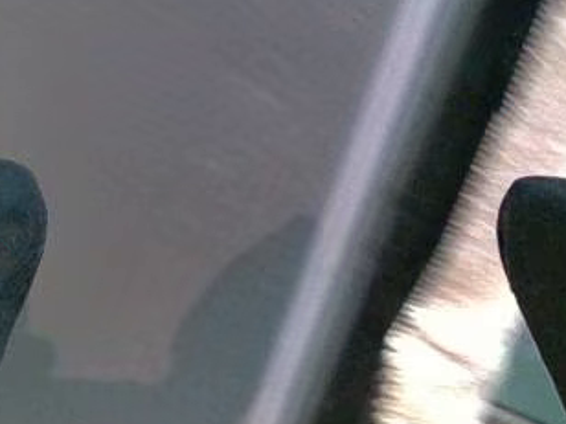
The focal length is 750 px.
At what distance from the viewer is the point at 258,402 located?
20.4 centimetres

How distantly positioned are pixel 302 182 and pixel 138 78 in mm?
44

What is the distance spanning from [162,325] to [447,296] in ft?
0.244

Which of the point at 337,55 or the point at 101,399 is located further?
the point at 101,399

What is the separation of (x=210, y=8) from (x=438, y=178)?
0.198ft

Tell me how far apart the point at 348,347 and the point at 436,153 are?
5.5 centimetres

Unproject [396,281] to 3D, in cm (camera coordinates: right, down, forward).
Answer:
(2.5, 1.5, 17.7)

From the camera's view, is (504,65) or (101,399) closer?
(504,65)

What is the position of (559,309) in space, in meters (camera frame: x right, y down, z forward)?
(0.032, 0.011, 0.093)

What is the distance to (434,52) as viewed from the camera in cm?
15.0

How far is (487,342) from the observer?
7.14 inches

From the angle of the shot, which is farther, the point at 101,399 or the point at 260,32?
the point at 101,399

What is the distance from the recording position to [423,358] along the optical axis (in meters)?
0.184

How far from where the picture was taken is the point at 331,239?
0.574 ft

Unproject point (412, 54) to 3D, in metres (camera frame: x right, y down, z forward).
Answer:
(0.026, -0.032, 0.151)

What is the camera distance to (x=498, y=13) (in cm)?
14.5

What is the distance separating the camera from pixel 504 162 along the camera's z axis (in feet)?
0.519

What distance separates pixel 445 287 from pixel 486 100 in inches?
1.78

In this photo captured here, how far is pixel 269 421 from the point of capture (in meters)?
0.206

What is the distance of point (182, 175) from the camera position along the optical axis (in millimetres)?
177

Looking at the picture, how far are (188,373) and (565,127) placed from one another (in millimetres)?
115
